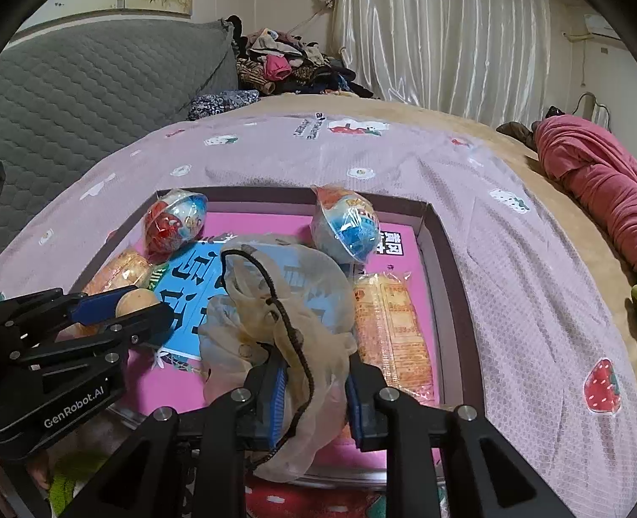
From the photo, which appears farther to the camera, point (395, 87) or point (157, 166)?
point (395, 87)

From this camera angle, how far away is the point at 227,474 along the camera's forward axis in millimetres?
40

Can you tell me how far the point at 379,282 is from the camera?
6.14 inches

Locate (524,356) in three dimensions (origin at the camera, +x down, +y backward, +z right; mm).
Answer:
(68, -136, 152)

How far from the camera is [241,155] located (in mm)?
375

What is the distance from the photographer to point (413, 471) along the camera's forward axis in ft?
0.136

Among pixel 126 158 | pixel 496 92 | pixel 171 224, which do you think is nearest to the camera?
pixel 171 224

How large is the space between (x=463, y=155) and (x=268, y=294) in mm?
518

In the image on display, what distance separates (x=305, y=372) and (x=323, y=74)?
5.847 ft

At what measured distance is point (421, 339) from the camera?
0.126m

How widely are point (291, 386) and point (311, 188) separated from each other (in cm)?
19.6

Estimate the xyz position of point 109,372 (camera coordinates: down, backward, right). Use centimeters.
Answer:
(4.3, -7.0, -8.3)

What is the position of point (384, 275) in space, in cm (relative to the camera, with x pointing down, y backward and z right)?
(1.0, -16.2, 4.3)

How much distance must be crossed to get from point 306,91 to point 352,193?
1522 millimetres

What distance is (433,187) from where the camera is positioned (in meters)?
0.299

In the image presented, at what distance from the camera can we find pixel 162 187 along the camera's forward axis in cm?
31.7

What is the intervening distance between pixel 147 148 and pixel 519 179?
808 millimetres

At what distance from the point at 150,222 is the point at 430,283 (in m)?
0.239

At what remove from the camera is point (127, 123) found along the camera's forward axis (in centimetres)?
59.2

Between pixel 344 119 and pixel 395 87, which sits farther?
pixel 395 87

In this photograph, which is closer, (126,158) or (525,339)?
(525,339)

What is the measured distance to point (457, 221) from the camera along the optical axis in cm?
25.3

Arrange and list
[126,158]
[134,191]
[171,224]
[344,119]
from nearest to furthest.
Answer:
[171,224] < [134,191] < [126,158] < [344,119]
